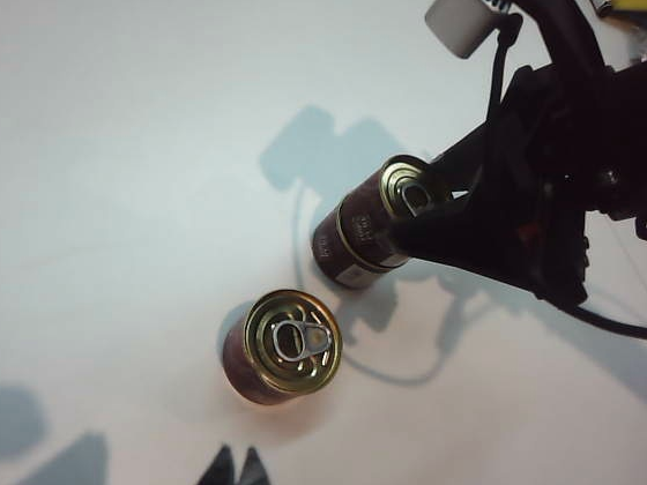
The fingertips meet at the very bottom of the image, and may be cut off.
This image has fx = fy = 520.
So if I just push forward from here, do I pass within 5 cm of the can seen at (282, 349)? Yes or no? no
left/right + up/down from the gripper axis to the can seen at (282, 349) right 0.5 cm, then down 8.3 cm
